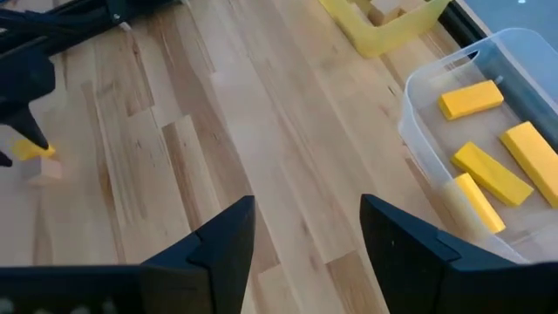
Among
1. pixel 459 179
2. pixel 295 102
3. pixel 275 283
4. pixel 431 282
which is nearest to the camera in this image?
pixel 431 282

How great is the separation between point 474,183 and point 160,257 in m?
0.313

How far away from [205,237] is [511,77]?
0.395 m

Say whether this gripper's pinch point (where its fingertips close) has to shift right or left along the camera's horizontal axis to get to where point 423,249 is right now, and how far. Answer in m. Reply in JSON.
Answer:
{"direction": "right", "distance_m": 0.022}

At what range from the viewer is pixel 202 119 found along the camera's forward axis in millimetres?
388

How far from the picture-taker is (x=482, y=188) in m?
0.307

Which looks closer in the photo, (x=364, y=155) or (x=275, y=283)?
(x=275, y=283)

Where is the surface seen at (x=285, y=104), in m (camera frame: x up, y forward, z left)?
(0.071, 0.377, -0.002)

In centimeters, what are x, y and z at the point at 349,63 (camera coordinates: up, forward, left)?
(12.8, 38.3, -8.9)

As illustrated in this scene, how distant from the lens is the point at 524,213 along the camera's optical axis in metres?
0.294

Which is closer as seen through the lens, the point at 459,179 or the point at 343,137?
the point at 459,179

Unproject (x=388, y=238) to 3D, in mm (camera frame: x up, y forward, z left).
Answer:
(-23, 82, -30)

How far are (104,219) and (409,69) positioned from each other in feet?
1.449

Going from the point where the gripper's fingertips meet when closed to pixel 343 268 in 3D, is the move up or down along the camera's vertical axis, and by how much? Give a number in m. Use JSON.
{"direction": "down", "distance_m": 0.101}

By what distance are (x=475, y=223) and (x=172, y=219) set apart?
1.095 feet

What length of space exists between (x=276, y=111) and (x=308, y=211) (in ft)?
0.453

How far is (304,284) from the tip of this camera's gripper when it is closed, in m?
0.229

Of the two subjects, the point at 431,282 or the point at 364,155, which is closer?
the point at 431,282

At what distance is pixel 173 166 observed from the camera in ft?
1.220

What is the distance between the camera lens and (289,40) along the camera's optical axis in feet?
1.340

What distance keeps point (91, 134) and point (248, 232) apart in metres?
0.419

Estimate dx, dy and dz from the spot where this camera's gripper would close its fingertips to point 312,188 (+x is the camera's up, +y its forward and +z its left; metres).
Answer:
(-0.018, 0.227, -0.024)

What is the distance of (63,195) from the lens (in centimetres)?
38.2

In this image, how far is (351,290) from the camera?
0.296m

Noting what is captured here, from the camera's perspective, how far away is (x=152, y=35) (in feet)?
1.482

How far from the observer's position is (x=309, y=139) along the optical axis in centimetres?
35.6

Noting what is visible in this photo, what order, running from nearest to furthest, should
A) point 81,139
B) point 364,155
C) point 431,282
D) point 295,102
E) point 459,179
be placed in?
point 431,282 < point 459,179 < point 364,155 < point 295,102 < point 81,139
